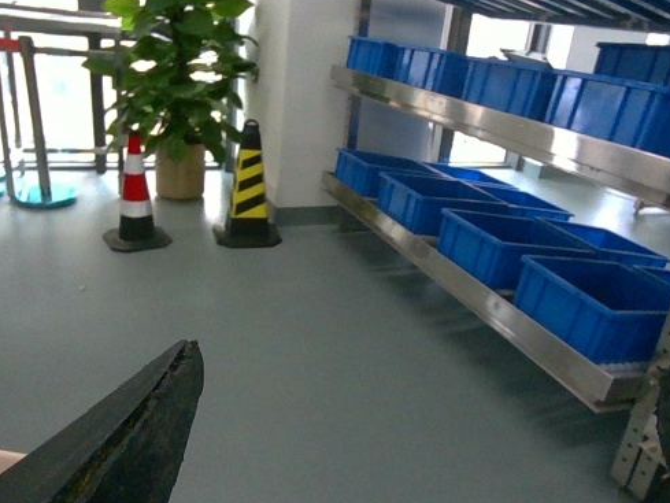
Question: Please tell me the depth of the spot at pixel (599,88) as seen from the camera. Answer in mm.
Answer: 1390 millimeters from the camera.

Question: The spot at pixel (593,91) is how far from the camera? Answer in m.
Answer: I'd say 1.404 meters.

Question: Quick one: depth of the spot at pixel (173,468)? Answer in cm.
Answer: It's 9.2 centimeters away.

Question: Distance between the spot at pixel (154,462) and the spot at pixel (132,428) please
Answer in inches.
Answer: It comes to 0.4 inches.

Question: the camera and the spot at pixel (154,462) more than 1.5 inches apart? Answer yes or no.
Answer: Yes.

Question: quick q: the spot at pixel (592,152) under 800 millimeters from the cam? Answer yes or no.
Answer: No.

